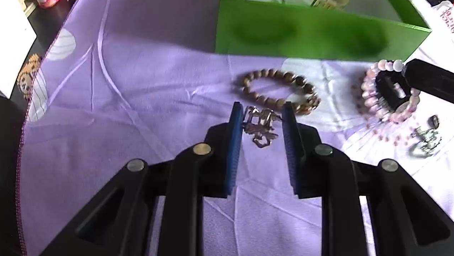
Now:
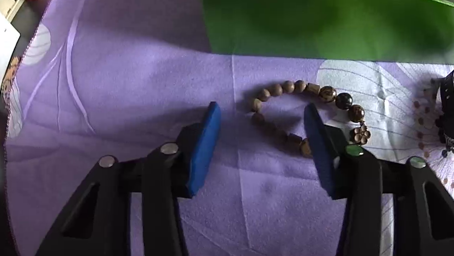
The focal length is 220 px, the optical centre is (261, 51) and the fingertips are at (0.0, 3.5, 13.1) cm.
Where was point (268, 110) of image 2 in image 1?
[253, 86]
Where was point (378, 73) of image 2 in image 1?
[323, 66]
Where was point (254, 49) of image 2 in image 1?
[241, 51]
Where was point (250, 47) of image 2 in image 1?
[239, 49]
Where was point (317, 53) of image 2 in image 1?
[282, 54]
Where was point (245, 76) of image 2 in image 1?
[237, 67]
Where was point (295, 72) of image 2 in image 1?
[268, 65]
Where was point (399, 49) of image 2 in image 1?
[338, 52]
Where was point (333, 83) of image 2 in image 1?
[293, 71]
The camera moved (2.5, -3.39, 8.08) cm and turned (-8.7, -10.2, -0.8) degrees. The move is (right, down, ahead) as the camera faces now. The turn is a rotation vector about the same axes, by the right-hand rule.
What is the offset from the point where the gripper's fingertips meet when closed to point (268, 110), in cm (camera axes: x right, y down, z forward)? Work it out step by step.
Match in image 1: (253, 86)
Lens distortion: small
Corrected for the turn = (253, 86) rotated by (8.7, 10.2, 0.8) degrees = (292, 53)
Parallax in y = 53 - 110 = -57 px
Pixels from centre = 53 - 51 = 2 px
Depth = (focal length · move down - pixels from centre · move ahead) / parallax = (220 · (-3.39) - 2 · 8.08) / (-57) = (-745.8 - 16.16) / (-57) = -761.96 / (-57) = 13.4 cm
Right of the camera = (x - centre x) · depth / focal length = (268 - 261) · 13.4 / 220 = 0.4 cm
Down from the camera = (y - centre y) · depth / focal length = (110 - 51) · 13.4 / 220 = 3.6 cm
Offset = (right, down, depth) - fingertips = (0.4, 3.6, 13.4) - (0.0, 3.5, 13.1) = (0.4, 0.1, 0.3) cm
Between the fingers? yes
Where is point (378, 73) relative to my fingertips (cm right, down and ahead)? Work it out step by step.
Match in image 1: (323, 66)
Lens distortion: too large to triangulate
Depth by eye ≈ 14.9 cm
Right of the camera ≈ 8.8 cm
Down from the camera ≈ 1.6 cm
Offset = (right, down, depth) - fingertips = (8.8, 1.6, 14.9) - (0.0, 3.5, 13.1) = (8.8, -1.9, 1.8) cm
Between the fingers? no
